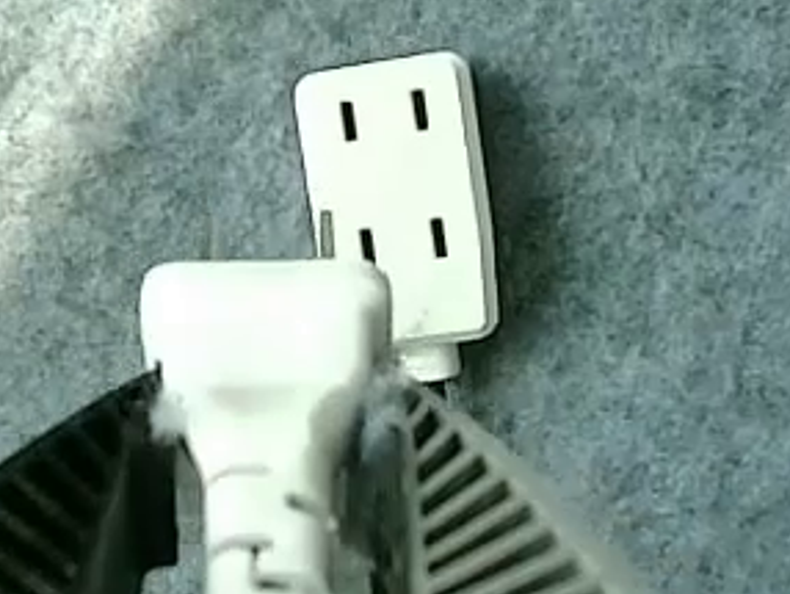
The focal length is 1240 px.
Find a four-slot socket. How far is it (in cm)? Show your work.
Location: (396, 194)
Opposite edges: (317, 233), (489, 208)
Size in pixels = √((489 - 317)² + (233 - 208)²) = 174 px
Actual size ≈ 2.9 cm
Distance = focal length · actual size / size in pixels = 1240 · 2.9 / 174 = 20.7 cm
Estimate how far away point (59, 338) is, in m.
0.242
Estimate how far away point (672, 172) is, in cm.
22.1
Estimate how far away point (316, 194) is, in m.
0.212
